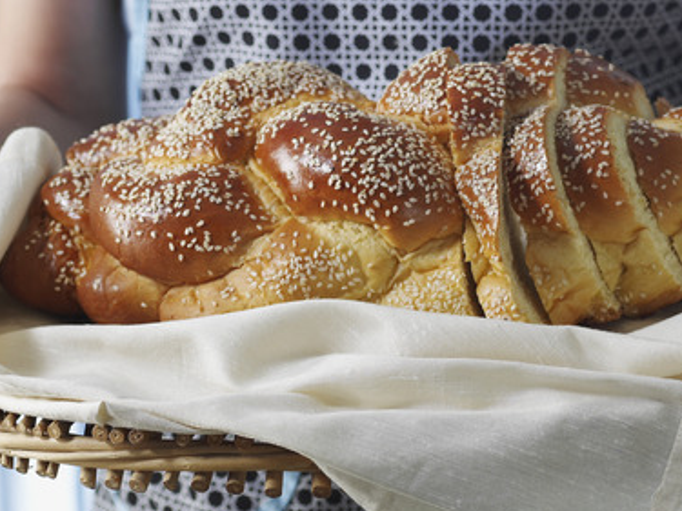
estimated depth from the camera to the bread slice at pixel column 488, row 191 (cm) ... 74.1
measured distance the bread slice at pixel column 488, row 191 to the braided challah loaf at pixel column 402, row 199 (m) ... 0.038
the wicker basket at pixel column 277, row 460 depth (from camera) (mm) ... 662
